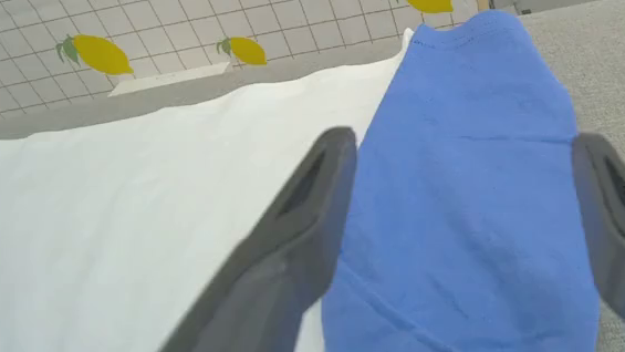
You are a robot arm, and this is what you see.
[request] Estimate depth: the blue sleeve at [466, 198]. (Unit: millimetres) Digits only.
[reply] 231
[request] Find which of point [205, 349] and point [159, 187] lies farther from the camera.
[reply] point [159, 187]
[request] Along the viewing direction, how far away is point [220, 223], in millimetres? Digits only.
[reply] 289
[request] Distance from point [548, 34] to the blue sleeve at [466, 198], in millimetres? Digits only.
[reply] 176
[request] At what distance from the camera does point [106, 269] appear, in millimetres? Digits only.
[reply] 293
